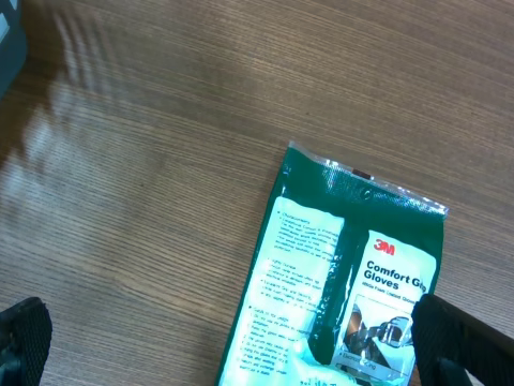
Measured along the approach axis, the fingertips are short of the green glove pack @ (349, 290) by 0.11 meters.
The arm's lateral step to align the jaws with the green glove pack @ (349, 290) is 0.08 meters to the right.
